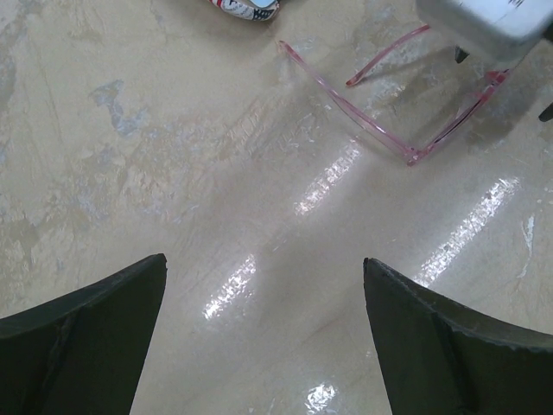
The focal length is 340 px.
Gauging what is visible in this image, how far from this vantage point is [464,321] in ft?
0.265

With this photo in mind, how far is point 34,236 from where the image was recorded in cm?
28.8

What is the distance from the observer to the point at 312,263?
258 millimetres

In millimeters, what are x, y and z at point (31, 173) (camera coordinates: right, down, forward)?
(-223, -33, 296)

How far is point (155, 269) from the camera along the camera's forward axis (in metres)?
0.134

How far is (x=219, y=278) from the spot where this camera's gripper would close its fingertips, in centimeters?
12.7

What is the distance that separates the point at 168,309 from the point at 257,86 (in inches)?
7.69

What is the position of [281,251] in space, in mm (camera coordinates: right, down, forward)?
(-1, 32, 261)

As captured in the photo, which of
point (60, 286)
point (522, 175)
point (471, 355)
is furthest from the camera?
point (60, 286)

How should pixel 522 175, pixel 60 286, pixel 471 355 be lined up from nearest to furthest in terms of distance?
pixel 471 355, pixel 522 175, pixel 60 286

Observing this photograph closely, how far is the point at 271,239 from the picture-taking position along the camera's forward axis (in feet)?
0.864

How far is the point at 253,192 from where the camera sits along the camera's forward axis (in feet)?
0.885

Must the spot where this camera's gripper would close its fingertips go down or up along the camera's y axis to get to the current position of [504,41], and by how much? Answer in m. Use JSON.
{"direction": "up", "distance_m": 0.074}

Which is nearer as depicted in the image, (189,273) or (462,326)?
(462,326)

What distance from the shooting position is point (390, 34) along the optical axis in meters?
0.272

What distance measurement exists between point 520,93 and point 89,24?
37.3 cm

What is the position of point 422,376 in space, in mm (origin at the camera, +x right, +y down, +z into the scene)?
(37, 44, 88)

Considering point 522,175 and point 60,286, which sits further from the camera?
point 60,286

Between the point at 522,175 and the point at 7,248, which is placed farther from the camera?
the point at 7,248

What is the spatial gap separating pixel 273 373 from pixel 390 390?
0.520 ft

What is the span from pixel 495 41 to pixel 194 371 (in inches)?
10.62

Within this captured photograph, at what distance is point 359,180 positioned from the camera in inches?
10.27

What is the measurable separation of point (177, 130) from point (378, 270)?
0.220 m

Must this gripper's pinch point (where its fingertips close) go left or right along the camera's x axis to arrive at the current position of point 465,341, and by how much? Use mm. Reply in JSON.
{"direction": "right", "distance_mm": 46}

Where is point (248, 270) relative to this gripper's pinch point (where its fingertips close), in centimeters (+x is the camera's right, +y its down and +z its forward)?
(-1.8, 2.2, 11.5)

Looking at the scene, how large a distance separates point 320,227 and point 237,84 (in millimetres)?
139

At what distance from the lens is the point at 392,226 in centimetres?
25.4
